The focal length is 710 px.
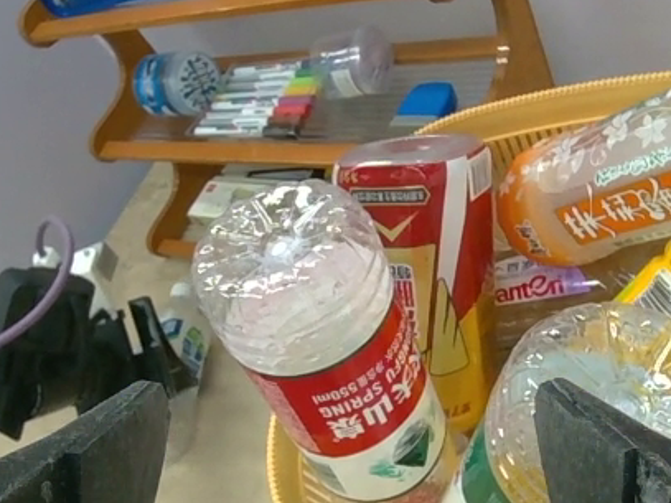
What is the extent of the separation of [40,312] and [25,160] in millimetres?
498

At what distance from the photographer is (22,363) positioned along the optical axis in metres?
0.546

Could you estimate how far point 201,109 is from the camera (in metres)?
0.761

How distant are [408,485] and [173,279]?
2.158 ft

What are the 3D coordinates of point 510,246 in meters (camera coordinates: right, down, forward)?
(0.088, -0.002, 0.358)

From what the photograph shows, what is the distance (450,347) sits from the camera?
1.104 feet

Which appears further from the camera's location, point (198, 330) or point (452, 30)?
point (198, 330)

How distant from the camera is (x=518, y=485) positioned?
18.8 centimetres

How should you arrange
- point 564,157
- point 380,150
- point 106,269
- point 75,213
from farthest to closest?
point 75,213
point 106,269
point 380,150
point 564,157

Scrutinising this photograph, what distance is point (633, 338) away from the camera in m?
0.186

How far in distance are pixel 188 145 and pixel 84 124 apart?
1.176 ft

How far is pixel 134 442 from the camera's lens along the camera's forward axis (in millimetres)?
125

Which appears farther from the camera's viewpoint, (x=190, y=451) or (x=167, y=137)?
(x=167, y=137)

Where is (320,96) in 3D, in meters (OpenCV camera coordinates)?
(-0.013, -0.144, 0.682)

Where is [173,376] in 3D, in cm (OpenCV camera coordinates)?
(-15.9, 12.4, 70.0)

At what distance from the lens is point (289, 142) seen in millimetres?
668

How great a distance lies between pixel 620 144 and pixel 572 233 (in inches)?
1.93

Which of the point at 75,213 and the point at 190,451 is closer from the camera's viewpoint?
the point at 190,451

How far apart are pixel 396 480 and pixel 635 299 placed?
12.8 centimetres

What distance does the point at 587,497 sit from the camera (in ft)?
0.368

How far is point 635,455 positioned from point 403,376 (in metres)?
0.163

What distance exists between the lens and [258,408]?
71.5 cm

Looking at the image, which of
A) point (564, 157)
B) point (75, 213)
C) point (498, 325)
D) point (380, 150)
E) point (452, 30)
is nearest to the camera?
point (564, 157)
